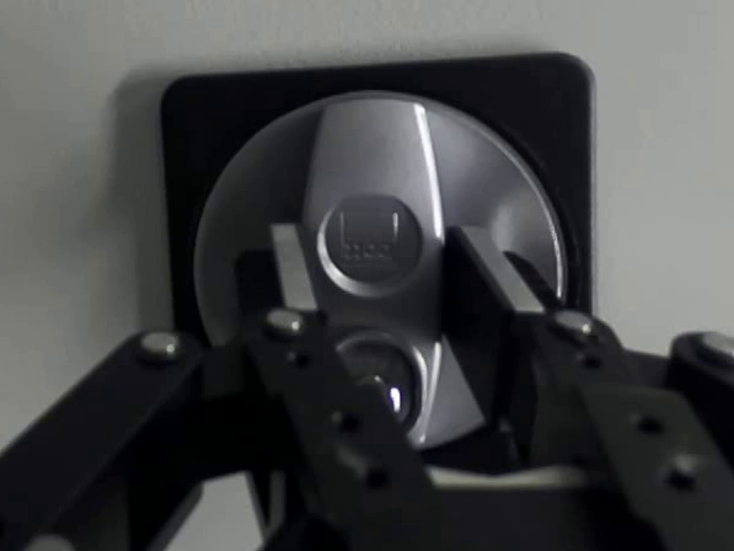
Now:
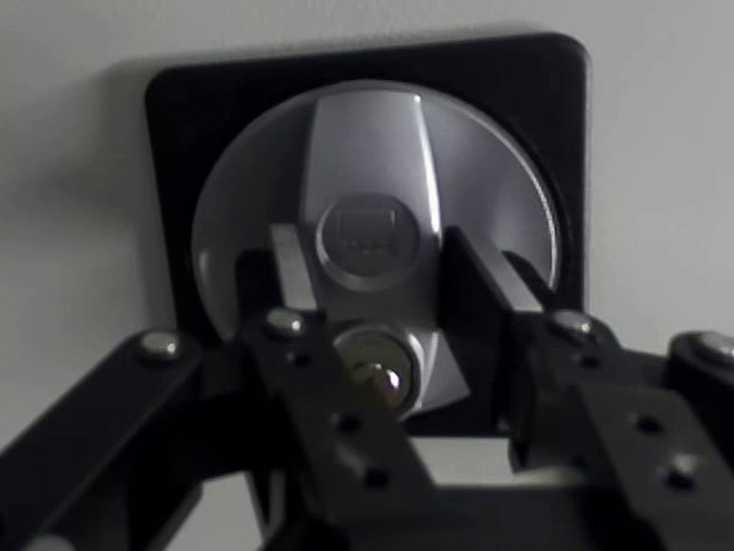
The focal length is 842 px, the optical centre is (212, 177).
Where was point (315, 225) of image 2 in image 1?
moved
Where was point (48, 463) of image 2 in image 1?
on the gripper
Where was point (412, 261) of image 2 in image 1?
moved
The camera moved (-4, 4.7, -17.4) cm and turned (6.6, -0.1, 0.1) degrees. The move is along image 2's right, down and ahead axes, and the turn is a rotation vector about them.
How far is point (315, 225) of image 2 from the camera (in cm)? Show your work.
Match in image 1: it moved, so can't triangulate
Depth by eye ≈ 16.7 cm
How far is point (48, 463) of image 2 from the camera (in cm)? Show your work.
Match in image 1: it moves with the camera, so can't triangulate
Depth by eye ≈ 9.8 cm
